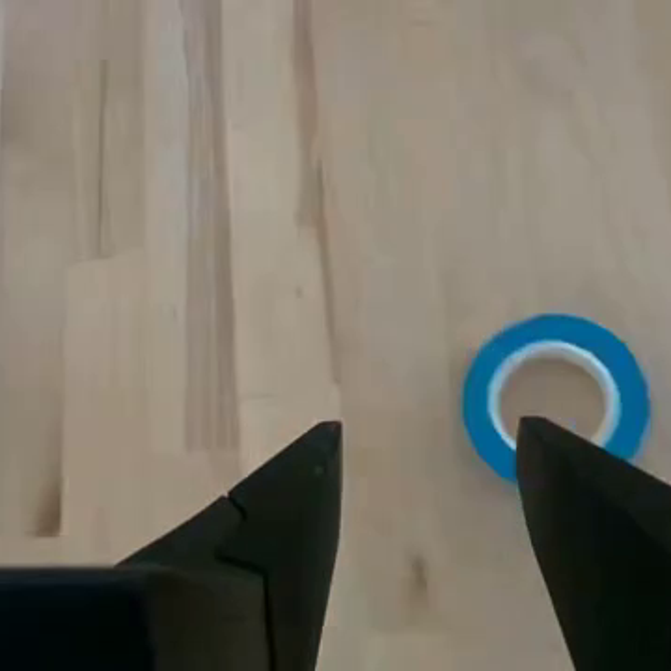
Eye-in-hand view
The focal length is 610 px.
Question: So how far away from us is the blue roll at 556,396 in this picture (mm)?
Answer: around 229mm

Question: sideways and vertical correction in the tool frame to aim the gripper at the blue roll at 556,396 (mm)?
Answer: 60mm to the right, 45mm down

